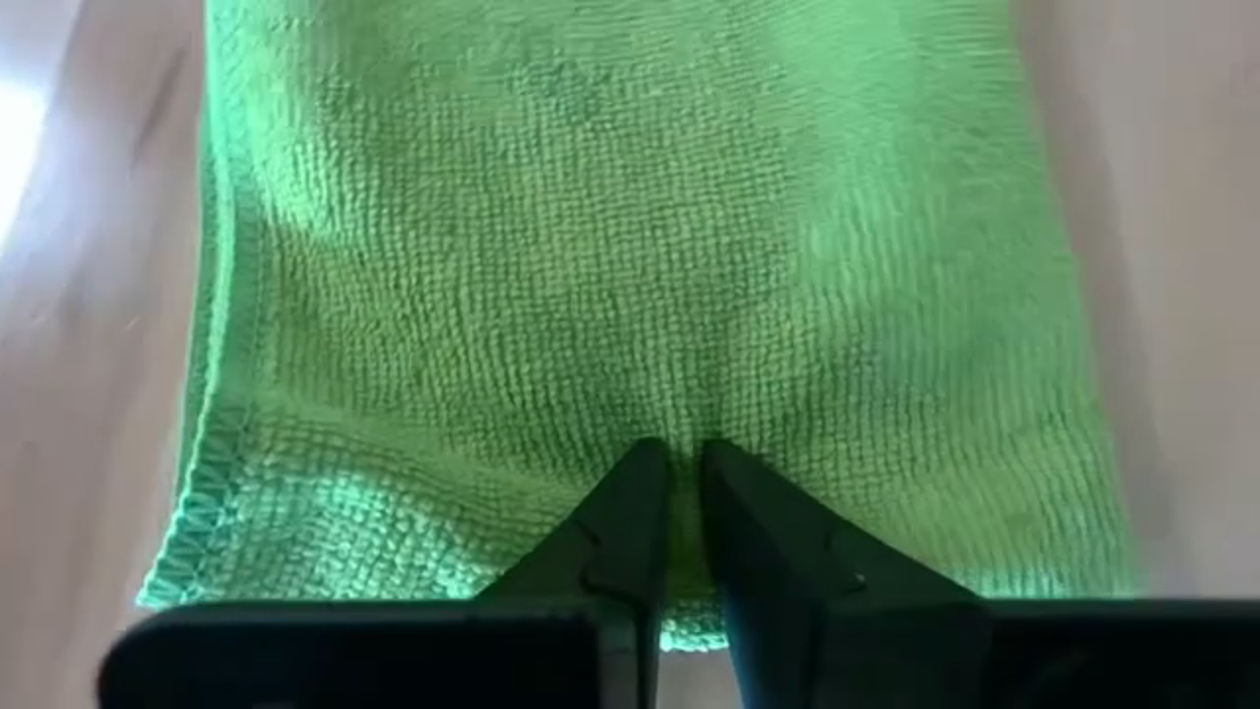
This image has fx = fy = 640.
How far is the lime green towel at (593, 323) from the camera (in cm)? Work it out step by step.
True span ≈ 15.5 cm
Edges: (195, 323), (1081, 323)
Span in the image = 1081 - 195 = 886 px
Distance = focal length × true span / span in the image = 640 × 15.5 / 886 = 11.2 cm
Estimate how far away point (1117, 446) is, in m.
0.107
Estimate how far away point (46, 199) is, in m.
0.121
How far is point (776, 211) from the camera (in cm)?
11.3
